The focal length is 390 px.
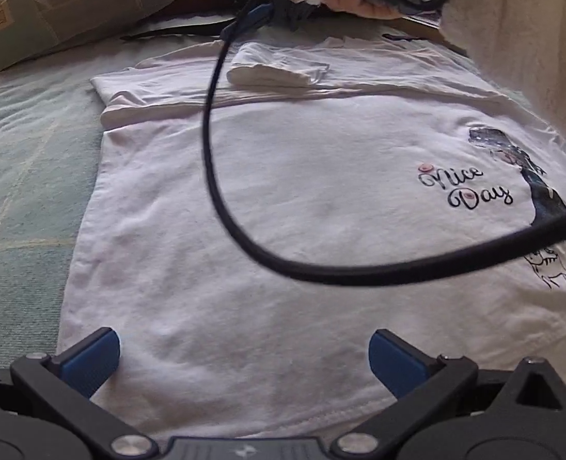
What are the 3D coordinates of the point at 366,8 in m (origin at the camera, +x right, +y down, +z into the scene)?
(0.061, -0.154, 0.233)

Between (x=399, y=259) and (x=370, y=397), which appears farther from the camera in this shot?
(x=399, y=259)

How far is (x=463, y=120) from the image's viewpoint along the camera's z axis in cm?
34.9

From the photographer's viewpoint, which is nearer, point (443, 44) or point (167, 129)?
point (167, 129)

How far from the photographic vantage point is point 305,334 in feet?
0.546

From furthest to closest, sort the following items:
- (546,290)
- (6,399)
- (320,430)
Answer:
(546,290) > (320,430) > (6,399)

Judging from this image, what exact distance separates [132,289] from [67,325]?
37 mm

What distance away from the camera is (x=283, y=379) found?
150 mm

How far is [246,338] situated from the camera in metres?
0.161

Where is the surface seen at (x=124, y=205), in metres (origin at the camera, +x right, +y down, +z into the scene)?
(-0.095, -0.015, 0.219)

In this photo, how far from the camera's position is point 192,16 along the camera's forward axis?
0.635 metres

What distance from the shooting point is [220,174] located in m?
0.248

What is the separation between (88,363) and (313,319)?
101 millimetres

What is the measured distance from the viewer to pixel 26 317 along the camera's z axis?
155mm

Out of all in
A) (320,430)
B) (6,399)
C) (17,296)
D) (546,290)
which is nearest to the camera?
(6,399)

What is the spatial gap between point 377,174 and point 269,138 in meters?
0.085

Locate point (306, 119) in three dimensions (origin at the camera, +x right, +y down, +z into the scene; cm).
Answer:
(2.1, -9.3, 31.4)

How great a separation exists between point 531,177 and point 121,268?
0.326 metres

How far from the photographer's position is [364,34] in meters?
0.594

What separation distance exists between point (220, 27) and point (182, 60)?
0.151m

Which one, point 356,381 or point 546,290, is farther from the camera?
point 546,290

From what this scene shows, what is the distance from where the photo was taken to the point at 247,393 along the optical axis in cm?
14.4

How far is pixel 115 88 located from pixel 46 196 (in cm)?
17.0
